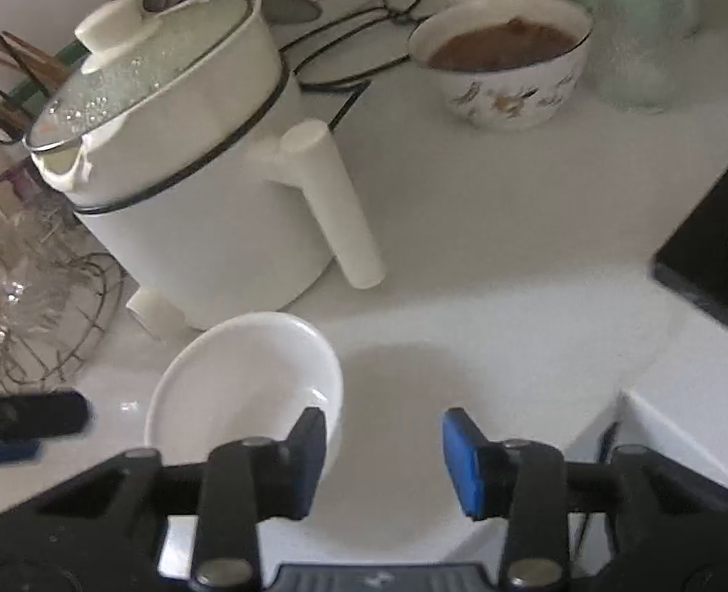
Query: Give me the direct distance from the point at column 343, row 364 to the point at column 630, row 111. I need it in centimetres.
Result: 32 centimeters.
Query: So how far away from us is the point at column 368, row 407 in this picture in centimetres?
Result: 30 centimeters.
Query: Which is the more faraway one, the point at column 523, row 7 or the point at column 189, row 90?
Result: The point at column 523, row 7.
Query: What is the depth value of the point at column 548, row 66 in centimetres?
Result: 33 centimeters.
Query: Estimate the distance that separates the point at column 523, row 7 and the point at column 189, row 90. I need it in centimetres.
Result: 34 centimeters.
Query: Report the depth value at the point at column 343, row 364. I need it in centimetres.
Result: 32 centimeters.
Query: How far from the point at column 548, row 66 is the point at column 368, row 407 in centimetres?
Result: 26 centimeters.
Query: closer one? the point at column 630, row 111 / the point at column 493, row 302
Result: The point at column 493, row 302.
